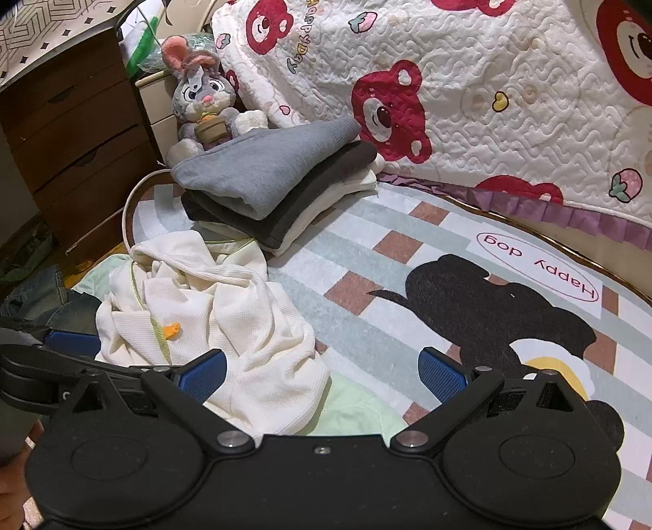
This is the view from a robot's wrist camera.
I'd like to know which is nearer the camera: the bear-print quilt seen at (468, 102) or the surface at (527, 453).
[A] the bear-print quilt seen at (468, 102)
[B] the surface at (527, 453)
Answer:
[B]
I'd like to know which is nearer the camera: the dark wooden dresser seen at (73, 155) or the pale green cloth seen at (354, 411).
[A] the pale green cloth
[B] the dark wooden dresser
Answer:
[A]
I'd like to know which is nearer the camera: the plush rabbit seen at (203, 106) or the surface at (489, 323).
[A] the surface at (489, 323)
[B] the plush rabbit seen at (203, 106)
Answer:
[A]
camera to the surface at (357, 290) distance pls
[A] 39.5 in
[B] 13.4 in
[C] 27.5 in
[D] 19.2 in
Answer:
[D]
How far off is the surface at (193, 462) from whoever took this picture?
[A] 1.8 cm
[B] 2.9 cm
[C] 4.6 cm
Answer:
[C]
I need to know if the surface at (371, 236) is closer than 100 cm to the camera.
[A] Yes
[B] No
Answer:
[A]
